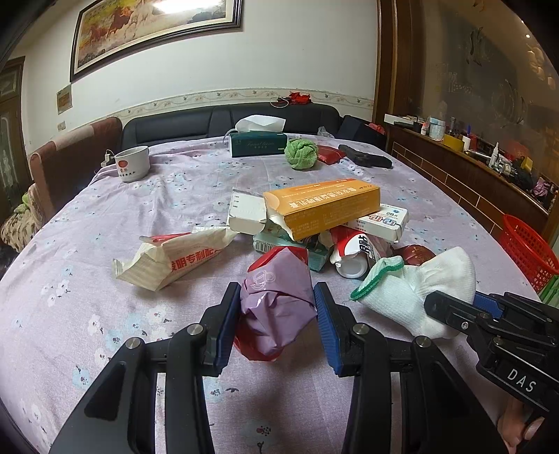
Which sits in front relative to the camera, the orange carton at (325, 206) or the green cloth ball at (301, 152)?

the orange carton

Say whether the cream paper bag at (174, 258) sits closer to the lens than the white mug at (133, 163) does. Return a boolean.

true

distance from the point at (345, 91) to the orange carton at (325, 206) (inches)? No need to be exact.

73 inches

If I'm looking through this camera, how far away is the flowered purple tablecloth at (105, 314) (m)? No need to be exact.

0.14 metres

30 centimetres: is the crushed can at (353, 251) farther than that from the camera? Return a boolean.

false

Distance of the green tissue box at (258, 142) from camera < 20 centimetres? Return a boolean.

false

